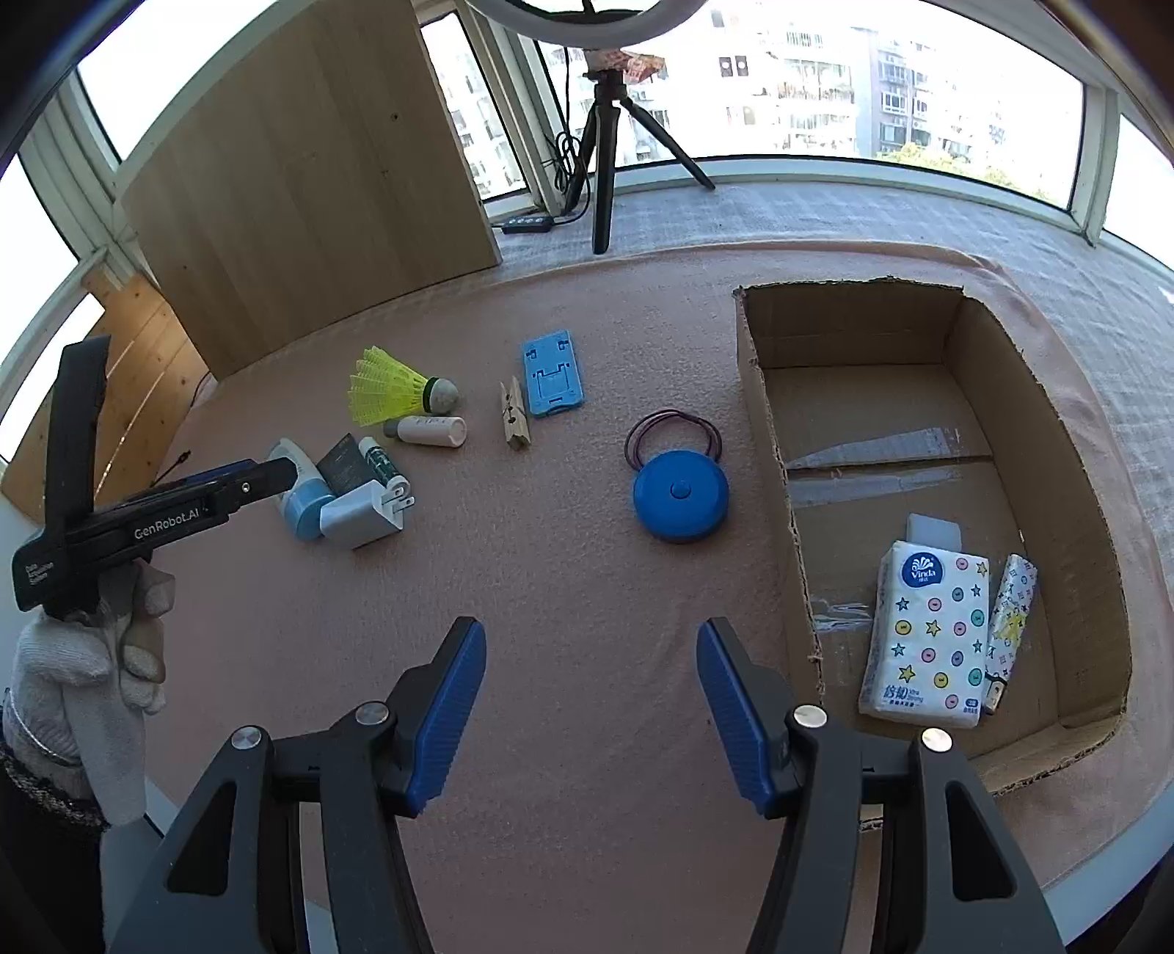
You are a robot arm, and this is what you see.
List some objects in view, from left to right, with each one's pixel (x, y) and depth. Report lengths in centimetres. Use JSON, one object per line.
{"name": "yellow shuttlecock", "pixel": [382, 387], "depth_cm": 30.0}
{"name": "white small bottle", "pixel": [443, 431], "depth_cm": 29.0}
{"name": "wooden clothespin", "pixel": [516, 426], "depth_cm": 28.2}
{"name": "blue tape measure", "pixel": [680, 495], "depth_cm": 22.6}
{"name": "white tissue pack", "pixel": [925, 666], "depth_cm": 13.3}

